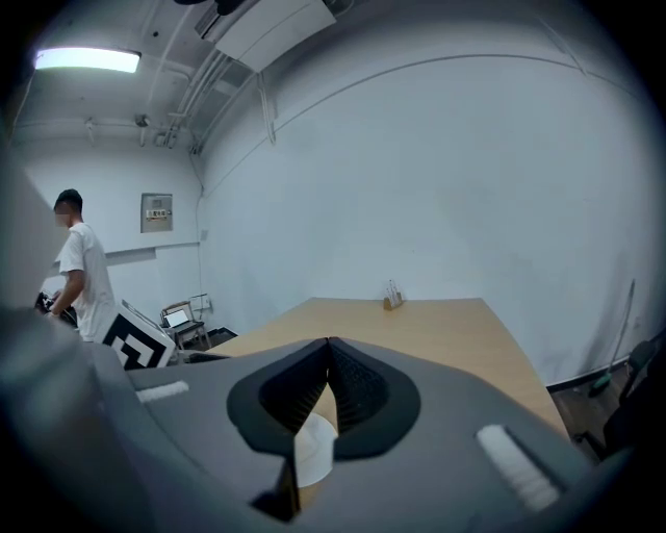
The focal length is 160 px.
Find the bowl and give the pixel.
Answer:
[313, 454]

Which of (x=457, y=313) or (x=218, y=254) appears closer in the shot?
(x=457, y=313)

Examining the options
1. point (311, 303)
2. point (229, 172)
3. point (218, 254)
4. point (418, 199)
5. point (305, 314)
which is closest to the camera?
point (418, 199)

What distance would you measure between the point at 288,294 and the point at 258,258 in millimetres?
414

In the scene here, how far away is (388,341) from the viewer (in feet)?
1.45

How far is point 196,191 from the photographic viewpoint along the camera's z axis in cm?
168.5

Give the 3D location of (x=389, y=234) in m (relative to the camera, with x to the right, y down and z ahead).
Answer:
(0.274, -0.142, 0.721)

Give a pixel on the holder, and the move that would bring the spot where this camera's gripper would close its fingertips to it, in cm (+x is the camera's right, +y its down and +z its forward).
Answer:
(393,300), offset (28.3, 10.8, 56.5)

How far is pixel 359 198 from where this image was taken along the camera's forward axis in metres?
0.77

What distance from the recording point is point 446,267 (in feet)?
2.00

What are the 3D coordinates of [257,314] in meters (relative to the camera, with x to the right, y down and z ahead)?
(-0.716, 0.483, 1.386)

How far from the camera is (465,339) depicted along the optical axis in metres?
0.35

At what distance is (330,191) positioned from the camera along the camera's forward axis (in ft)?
2.75

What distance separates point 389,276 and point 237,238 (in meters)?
1.38

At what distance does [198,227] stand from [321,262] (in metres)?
2.05

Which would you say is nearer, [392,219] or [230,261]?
[392,219]

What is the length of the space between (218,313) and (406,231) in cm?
254.0

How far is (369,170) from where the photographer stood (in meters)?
0.71

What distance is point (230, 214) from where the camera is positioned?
1.40 meters
